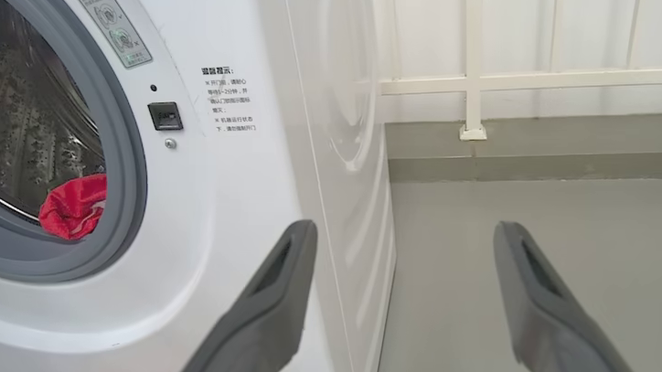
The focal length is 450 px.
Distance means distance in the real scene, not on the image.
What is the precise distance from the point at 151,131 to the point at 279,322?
0.33m

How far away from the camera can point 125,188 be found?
40.0 cm

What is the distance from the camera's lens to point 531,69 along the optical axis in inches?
43.43

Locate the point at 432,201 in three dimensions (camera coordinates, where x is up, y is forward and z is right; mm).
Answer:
(-37, 1035, 239)

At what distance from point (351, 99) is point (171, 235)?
23.3 cm

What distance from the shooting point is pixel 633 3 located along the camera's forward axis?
0.97 metres

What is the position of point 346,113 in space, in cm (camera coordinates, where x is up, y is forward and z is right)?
(7.8, 47.9, 1.6)

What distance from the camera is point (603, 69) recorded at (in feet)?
3.40

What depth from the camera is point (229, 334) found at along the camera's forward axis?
7.2 centimetres

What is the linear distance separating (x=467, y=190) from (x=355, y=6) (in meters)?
0.65

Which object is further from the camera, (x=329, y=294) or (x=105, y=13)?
(x=329, y=294)

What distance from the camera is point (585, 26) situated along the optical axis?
102.0cm

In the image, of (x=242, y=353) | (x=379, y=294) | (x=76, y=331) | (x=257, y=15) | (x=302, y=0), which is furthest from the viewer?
(x=379, y=294)

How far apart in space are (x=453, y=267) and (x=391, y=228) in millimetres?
142

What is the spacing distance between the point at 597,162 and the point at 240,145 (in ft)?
3.16

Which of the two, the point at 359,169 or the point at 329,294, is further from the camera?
the point at 359,169

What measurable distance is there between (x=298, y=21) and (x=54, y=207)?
370mm

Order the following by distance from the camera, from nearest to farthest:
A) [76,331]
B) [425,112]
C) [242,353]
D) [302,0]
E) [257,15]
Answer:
[242,353] → [257,15] → [302,0] → [76,331] → [425,112]

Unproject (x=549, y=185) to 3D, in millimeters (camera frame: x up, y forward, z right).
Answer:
(1, 1011, 517)

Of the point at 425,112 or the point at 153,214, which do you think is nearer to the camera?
the point at 153,214

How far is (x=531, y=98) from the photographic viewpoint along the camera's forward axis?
46.24 inches

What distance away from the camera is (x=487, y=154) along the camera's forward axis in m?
1.08

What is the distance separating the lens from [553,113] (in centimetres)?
118.9
